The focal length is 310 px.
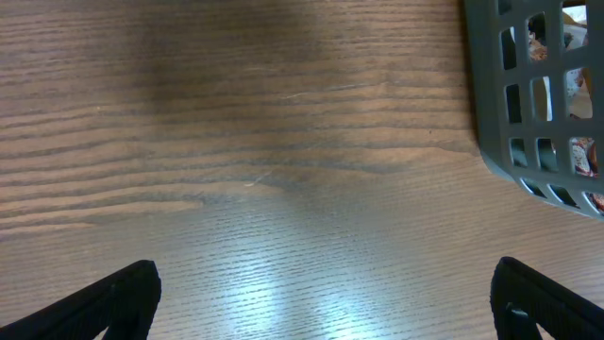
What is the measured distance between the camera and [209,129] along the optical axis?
0.222 m

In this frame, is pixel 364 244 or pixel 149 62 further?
pixel 364 244

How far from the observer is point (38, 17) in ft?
0.654

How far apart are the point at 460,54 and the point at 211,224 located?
0.239 m

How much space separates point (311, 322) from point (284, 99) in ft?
0.584

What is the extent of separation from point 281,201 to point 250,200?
0.077ft

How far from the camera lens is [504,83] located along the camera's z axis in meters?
0.207

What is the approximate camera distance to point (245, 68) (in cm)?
22.3

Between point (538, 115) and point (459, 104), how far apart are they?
7.3cm

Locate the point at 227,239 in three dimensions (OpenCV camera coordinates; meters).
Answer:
(-0.057, 0.052, 0.231)

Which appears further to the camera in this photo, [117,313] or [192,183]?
[192,183]

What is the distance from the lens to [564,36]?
0.164 meters

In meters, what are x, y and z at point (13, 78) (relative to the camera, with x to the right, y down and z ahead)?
(-0.191, -0.060, 0.200)

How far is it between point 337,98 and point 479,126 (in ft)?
0.394

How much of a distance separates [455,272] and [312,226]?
13.5cm

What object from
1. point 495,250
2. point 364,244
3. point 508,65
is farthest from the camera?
point 495,250

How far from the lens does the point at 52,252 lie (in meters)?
0.212

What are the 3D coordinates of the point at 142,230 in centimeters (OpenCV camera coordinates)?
(-11.7, 4.4, 22.0)

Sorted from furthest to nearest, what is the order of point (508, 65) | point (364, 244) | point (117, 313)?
point (364, 244), point (508, 65), point (117, 313)

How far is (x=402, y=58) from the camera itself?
0.241 meters

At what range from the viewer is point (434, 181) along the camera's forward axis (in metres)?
0.254

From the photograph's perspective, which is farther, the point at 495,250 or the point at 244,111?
the point at 495,250

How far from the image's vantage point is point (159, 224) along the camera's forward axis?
222 mm
